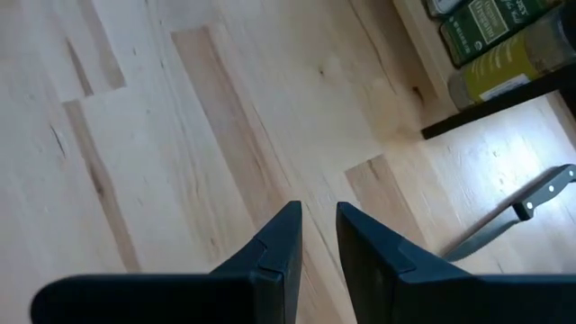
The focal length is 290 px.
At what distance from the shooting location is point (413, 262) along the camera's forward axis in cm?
6.2

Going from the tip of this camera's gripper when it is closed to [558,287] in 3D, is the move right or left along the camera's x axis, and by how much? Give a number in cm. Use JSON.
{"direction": "right", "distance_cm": 2.1}

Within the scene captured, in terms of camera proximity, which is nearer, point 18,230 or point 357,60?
point 18,230

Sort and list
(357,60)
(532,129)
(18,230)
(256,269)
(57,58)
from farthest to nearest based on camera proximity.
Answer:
(532,129) → (357,60) → (57,58) → (18,230) → (256,269)

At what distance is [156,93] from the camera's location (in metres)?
0.22

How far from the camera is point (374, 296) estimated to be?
0.07 meters

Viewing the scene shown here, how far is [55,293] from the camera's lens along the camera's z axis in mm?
35

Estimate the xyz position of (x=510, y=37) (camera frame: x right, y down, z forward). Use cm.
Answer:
(15.2, -8.8, 20.3)

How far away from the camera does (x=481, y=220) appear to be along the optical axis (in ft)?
0.92

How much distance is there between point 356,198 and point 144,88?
0.620ft

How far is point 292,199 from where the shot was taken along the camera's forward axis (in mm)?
232

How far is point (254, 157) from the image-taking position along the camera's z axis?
23.0cm

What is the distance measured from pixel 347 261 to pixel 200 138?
6.54 inches

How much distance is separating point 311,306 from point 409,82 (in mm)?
226

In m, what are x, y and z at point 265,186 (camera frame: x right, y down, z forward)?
(-0.022, 0.018, 0.228)

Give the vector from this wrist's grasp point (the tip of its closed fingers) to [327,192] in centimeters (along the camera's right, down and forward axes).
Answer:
(1.6, 0.5, 13.2)

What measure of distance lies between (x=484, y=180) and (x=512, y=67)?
136 millimetres

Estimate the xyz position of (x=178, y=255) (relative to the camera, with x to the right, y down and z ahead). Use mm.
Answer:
(-80, 63, 200)

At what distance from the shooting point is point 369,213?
248 millimetres

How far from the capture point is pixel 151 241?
0.20 metres

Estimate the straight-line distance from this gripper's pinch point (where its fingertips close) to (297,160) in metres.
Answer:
0.13

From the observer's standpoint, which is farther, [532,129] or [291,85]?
[532,129]

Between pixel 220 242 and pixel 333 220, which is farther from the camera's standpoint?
pixel 333 220

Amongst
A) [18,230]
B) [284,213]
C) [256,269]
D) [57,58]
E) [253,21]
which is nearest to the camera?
[256,269]

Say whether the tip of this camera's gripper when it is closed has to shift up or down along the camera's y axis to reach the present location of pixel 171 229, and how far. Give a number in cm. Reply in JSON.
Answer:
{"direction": "down", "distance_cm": 2.7}

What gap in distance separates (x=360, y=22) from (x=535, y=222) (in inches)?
10.74

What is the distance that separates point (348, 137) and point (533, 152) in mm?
226
